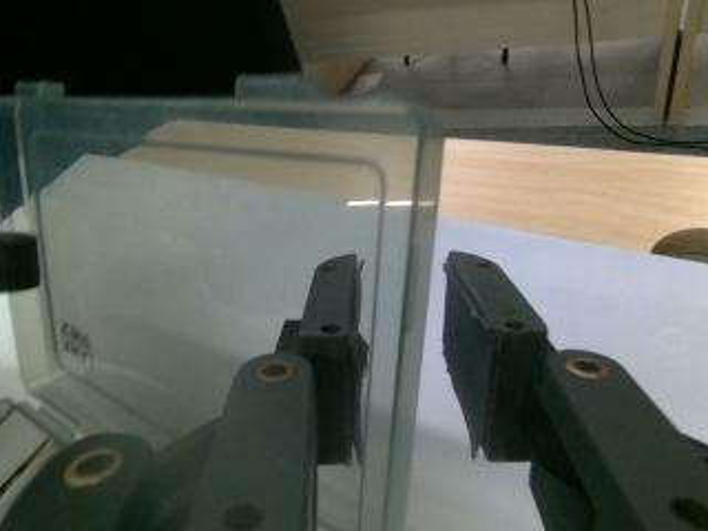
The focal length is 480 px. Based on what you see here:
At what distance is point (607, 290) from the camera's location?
21.1cm

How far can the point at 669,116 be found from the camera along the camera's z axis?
4.171 feet

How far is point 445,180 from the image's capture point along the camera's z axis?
33.4 cm

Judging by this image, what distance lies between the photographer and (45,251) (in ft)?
0.726

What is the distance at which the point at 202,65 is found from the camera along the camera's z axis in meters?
1.019

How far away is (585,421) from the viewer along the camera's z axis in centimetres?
5.8

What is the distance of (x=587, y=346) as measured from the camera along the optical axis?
196 mm

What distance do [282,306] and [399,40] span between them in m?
1.443

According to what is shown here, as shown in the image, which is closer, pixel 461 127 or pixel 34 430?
pixel 34 430

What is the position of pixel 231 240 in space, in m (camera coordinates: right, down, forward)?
(-0.044, -0.009, 0.173)

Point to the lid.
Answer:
(76, 341)

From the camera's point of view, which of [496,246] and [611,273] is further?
[496,246]

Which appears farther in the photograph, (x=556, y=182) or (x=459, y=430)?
(x=556, y=182)

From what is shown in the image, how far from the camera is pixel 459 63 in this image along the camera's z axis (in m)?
1.884

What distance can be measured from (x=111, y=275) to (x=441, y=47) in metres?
1.389

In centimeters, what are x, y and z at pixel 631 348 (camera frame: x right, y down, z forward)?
(11.1, 3.3, 18.9)

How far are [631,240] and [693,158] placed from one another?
3.08 inches

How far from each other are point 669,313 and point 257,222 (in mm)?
170
